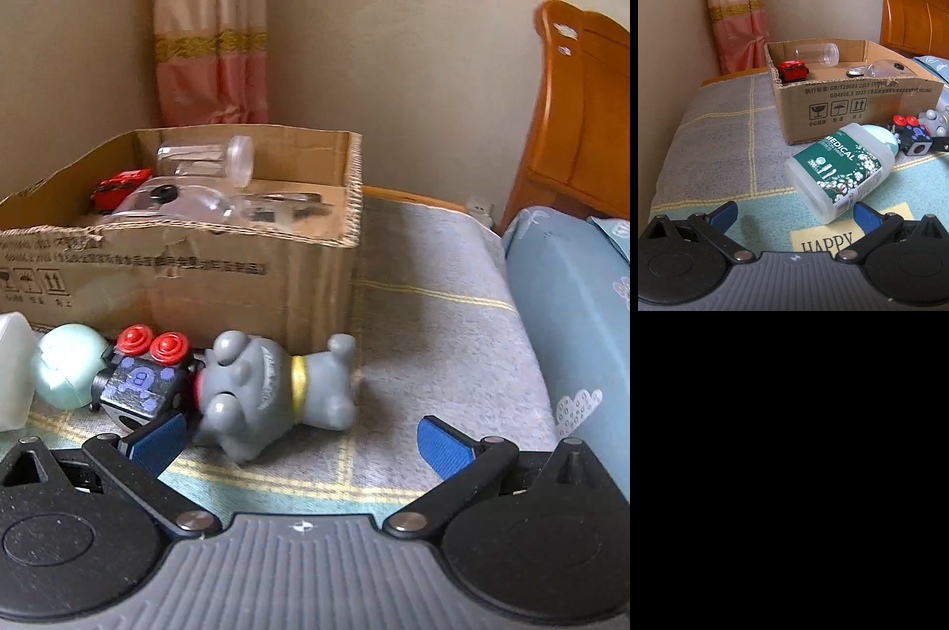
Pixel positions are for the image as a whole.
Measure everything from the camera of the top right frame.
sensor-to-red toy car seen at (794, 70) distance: 27.2 centimeters.
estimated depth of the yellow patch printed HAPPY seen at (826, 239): 13.6 centimeters.
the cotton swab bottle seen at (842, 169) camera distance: 13.2 centimeters.
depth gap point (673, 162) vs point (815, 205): 6.6 centimeters.
